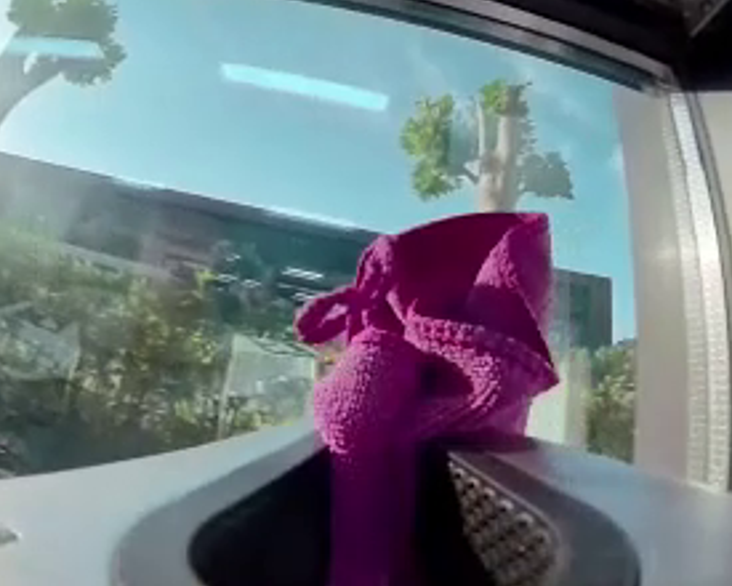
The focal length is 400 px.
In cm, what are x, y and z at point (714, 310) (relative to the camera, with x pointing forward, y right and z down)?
(16.9, 17.9, 1.6)

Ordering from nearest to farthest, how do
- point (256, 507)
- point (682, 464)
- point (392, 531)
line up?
point (256, 507) < point (392, 531) < point (682, 464)

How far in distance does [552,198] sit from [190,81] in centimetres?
23.1

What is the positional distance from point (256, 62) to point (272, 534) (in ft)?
0.782

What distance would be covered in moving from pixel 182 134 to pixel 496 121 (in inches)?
7.48

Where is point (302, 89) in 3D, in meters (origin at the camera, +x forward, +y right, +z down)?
(0.220, -0.040, -0.120)

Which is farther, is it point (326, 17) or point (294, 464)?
point (326, 17)

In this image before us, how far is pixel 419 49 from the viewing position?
0.719ft

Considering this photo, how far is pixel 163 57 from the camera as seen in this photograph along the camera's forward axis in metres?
0.213

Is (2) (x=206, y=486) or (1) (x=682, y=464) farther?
(1) (x=682, y=464)

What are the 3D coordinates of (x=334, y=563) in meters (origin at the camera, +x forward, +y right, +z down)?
(0.097, -0.009, 0.069)

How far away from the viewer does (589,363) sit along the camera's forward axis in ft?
0.668

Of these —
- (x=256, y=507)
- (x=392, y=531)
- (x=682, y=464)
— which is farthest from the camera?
(x=682, y=464)

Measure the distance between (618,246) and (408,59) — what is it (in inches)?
6.75

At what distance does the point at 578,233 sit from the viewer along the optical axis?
0.214 metres

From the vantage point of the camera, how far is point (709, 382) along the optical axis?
0.547 ft

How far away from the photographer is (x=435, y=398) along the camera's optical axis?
3.90 inches

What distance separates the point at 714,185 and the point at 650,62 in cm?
9.4

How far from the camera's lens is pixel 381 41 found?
218mm

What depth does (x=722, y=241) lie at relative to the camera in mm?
167

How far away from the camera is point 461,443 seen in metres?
0.096

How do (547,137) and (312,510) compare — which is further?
(547,137)

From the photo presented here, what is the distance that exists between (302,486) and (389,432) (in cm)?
2.3
